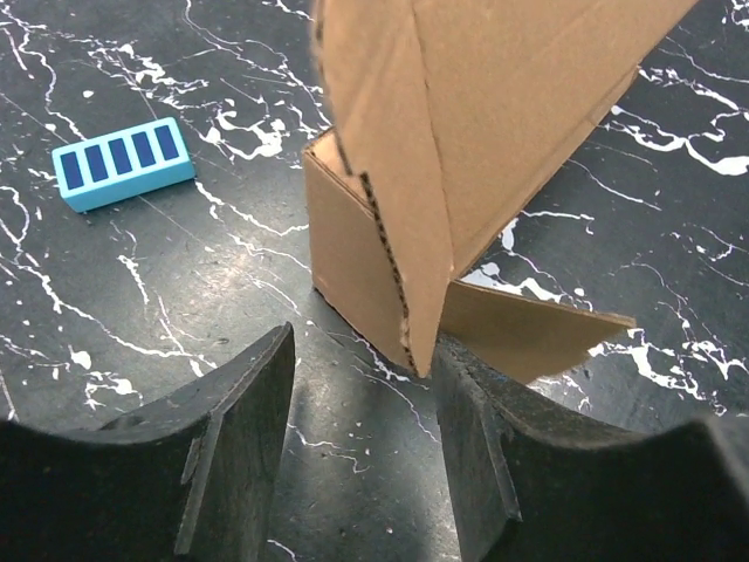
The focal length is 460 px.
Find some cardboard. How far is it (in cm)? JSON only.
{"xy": [464, 102], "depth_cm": 9.5}
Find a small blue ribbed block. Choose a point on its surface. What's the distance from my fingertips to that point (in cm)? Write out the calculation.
Where the fingertips would meet: pixel (360, 342), depth: about 14.9 cm
Small blue ribbed block: pixel (115, 166), depth: about 21.0 cm
Ahead = object depth - fingertip depth = 21.0 - 14.9 = 6.1 cm
Right of the fingertips: about -11.4 cm
Down from the fingertips: about -7.3 cm
Total distance = sqrt(ahead^2 + right^2 + down^2) = sqrt(6.1^2 + (-11.4)^2 + (-7.3)^2) = 14.8 cm
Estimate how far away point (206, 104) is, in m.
0.246
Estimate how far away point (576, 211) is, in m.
0.234
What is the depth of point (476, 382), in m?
0.099
